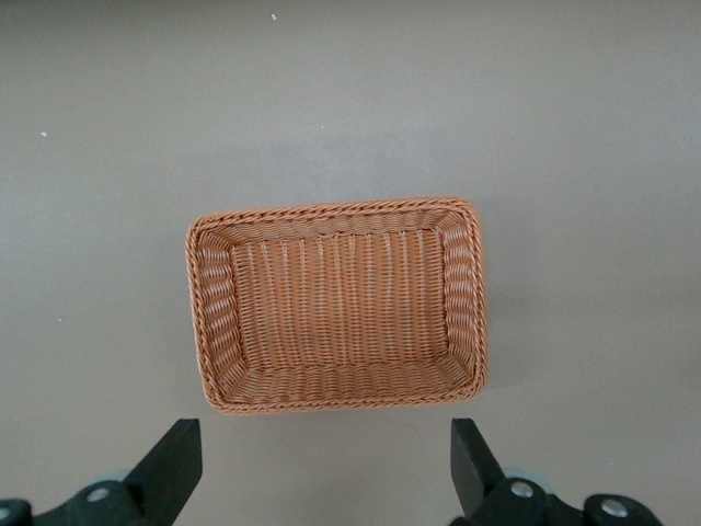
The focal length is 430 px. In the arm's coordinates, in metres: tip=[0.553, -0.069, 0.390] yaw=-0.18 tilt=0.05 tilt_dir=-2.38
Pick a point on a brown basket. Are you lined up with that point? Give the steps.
Brown basket: at (336, 302)
Where the gripper would land: (355, 277)
Error right in the picture ≈ -0.025 m
Error up in the picture ≈ -0.033 m
Picture right, in the arm's axes = (cos(yaw), sin(yaw)) = (cos(-0.18), sin(-0.18)) = (0.984, -0.179)
Picture up, in the arm's axes = (-sin(yaw), cos(yaw)) = (0.179, 0.984)
Move = error right × picture right + error up × picture up = -0.025 × (0.984, -0.179) + (-0.033) × (0.179, 0.984) = (-0.031, -0.028) m
Target = tip + move = (0.553, -0.069) + (-0.031, -0.028) = (0.522, -0.097) m
Length of the move = √((-0.031)² + (-0.028)²) = 0.042 m
Lined up (within 0.02 m)? 0.042 ≥ 0.02, so no
